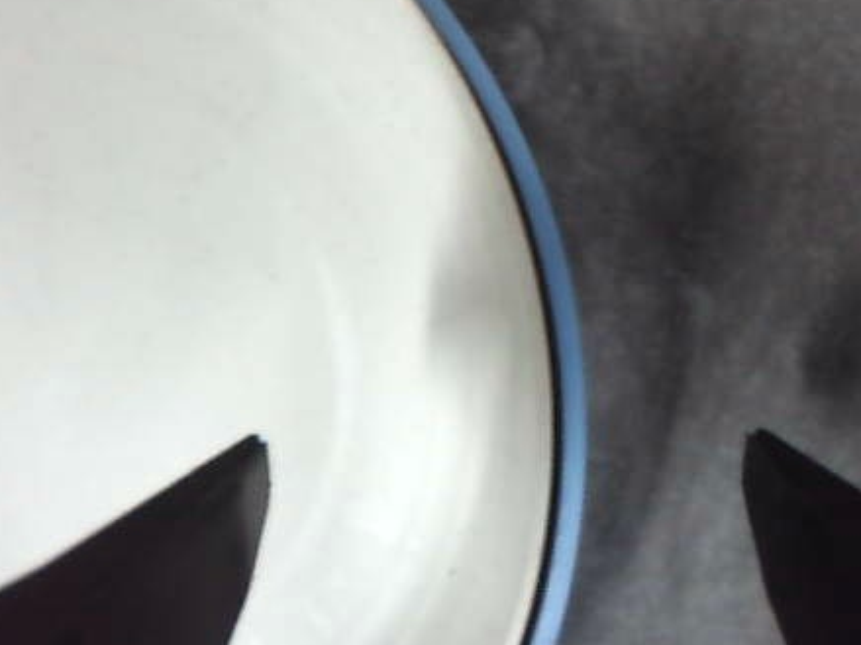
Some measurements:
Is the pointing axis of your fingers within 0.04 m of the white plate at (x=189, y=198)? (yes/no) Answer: no
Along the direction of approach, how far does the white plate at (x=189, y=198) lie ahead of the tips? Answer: approx. 6.0 cm
